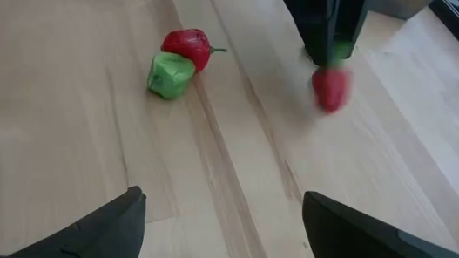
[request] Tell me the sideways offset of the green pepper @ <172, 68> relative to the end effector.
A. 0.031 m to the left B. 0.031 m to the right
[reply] A
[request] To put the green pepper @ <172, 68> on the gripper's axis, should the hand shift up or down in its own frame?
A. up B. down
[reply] A
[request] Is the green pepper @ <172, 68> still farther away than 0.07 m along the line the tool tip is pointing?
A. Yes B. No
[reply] A
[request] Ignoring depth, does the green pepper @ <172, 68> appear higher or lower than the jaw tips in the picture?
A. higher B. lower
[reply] A
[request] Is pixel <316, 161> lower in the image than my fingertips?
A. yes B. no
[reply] B
